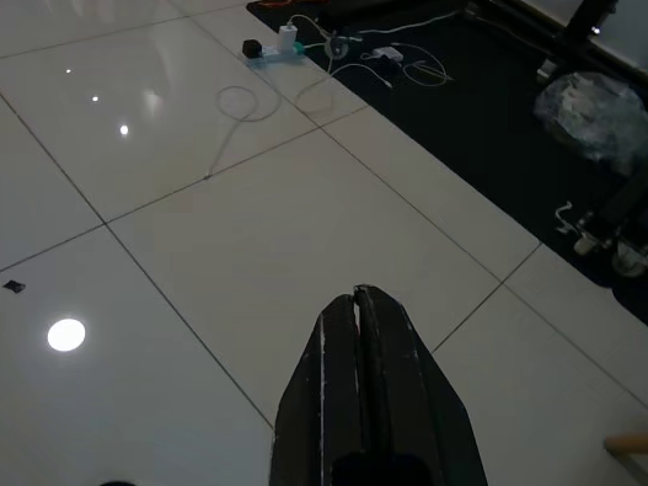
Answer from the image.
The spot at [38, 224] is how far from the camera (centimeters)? roughly 86.6 cm
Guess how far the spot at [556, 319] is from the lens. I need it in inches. roughly 40.1 in
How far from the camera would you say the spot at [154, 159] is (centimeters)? roughly 100.3 cm
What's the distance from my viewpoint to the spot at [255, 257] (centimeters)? roughly 92.7 cm
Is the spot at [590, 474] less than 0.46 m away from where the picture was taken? no
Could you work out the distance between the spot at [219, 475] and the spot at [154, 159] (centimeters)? roughly 61.3 cm
